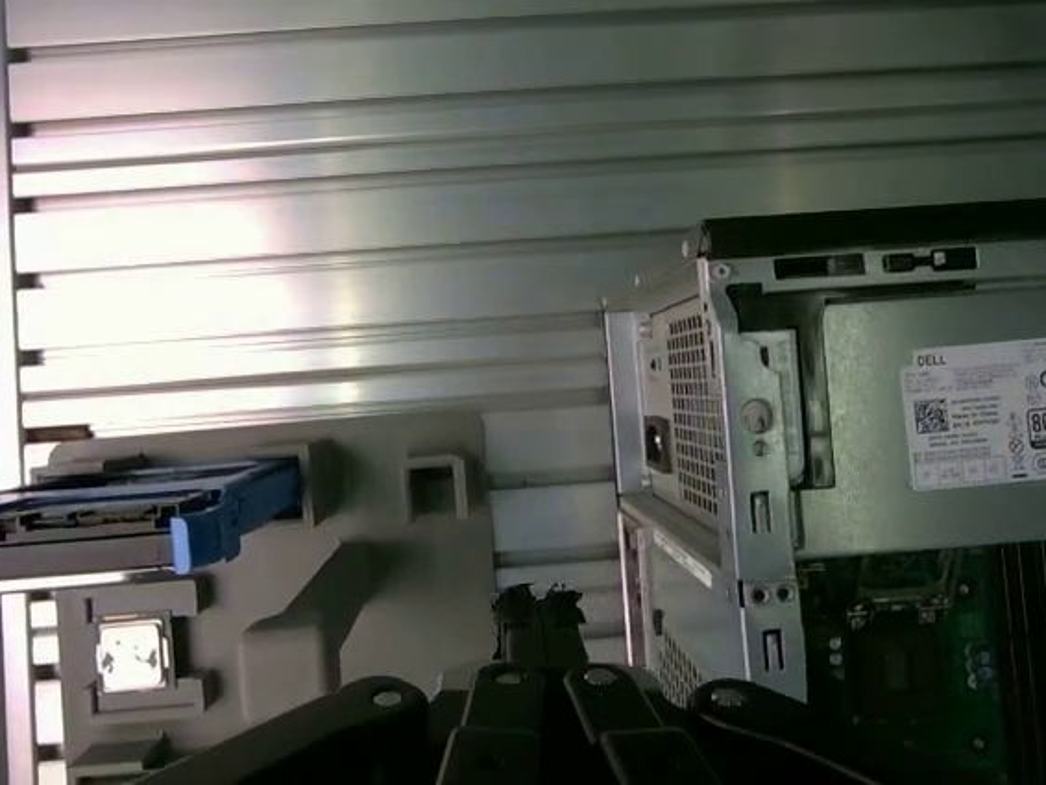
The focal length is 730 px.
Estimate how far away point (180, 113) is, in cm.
38.0
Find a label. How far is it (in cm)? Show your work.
Location: (993, 414)
Endpoints: (989, 342), (1001, 482)
Span in pixels = √((1001 − 989)² + (482 − 342)²) = 141 px
True span ≈ 4.2 cm
Distance from the camera = focal length × true span ÷ span in pixels = 730 × 4.2 ÷ 141 = 21.7 cm
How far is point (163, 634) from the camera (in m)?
0.349
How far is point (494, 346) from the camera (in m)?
0.376
